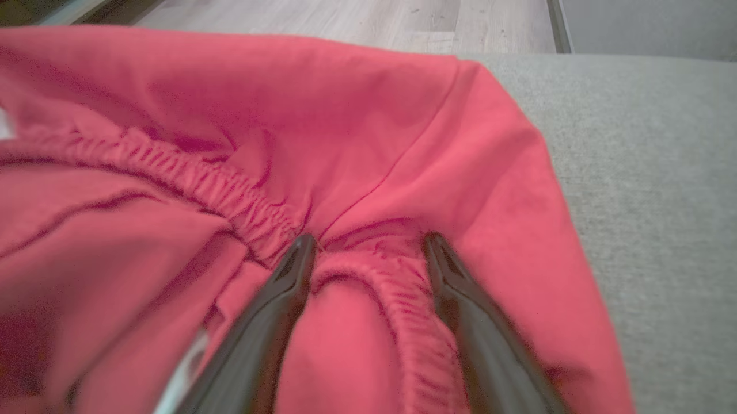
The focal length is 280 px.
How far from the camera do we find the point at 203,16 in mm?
1280

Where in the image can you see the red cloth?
[346, 126]

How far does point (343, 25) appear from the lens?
3.406 ft

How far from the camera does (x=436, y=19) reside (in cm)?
96.4

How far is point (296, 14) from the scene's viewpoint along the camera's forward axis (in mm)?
1140

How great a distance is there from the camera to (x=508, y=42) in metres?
0.831

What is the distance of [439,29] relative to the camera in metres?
0.925
